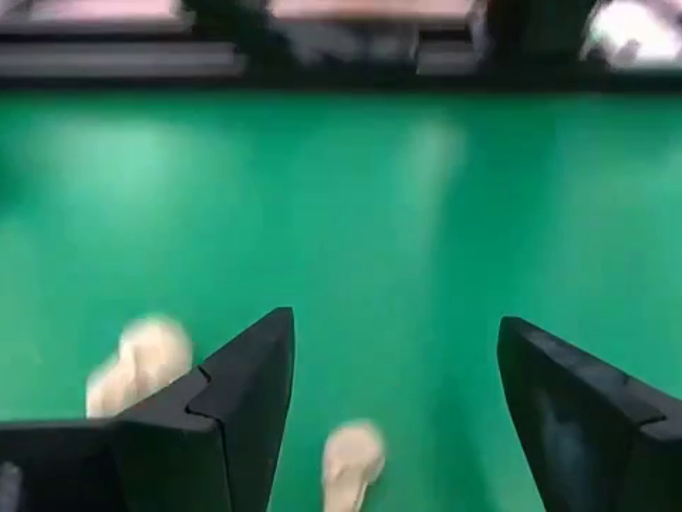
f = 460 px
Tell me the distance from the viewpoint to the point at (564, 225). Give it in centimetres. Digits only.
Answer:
18.8
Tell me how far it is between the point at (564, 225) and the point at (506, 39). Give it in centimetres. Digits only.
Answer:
11.4
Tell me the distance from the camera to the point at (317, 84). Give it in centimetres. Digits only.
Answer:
25.4
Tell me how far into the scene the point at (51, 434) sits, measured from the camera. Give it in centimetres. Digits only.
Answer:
3.8
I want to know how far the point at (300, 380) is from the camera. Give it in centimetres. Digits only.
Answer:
15.1
